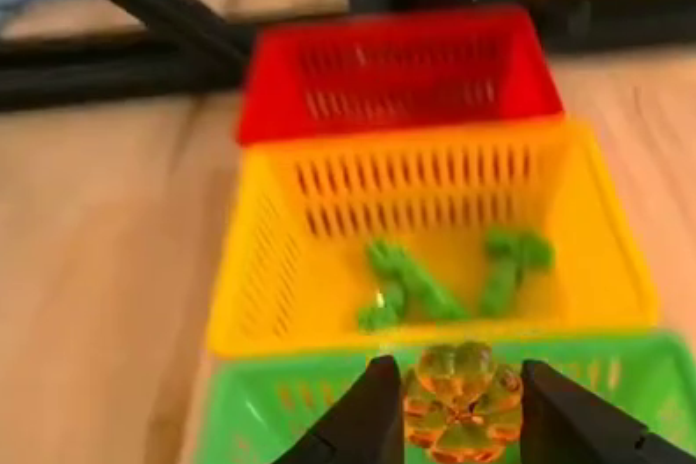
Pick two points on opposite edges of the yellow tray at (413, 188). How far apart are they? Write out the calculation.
Real size ≈ 15.2 cm
Edges: (226, 250), (624, 222)
Apparent size = √((624 − 226)² + (250 − 222)²) = 399 px
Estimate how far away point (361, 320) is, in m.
0.25
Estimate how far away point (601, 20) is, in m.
0.41
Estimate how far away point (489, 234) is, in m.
0.28
